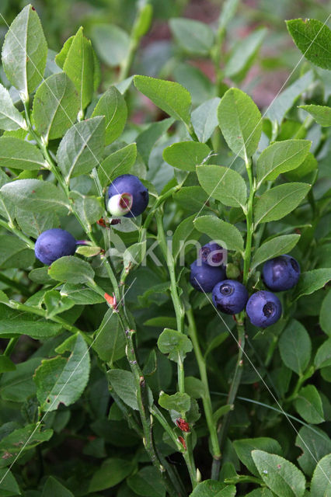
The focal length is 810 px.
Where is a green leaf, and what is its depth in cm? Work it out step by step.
Location: (81, 67)
Edge pixels: (79, 28), (85, 108)
Apparent size = √((85 - 79)² + (108 - 28)²) = 80 px
Real size ≈ 1.6 cm
Depth = focal length × real size / apparent size = 810 × 1.6 / 80 = 16.2 cm
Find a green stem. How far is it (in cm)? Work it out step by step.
Location: (181, 329)
Edge pixels: (158, 210), (195, 485)
Apparent size = √((195 - 158)² + (485 - 210)²) = 277 px
Real size ≈ 5.6 cm
Depth = focal length × real size / apparent size = 810 × 5.6 / 277 = 16.4 cm
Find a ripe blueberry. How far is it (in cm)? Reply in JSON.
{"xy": [127, 196], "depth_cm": 15.7}
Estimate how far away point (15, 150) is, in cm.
15.8
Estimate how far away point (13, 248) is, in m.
0.176
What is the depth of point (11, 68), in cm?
16.2
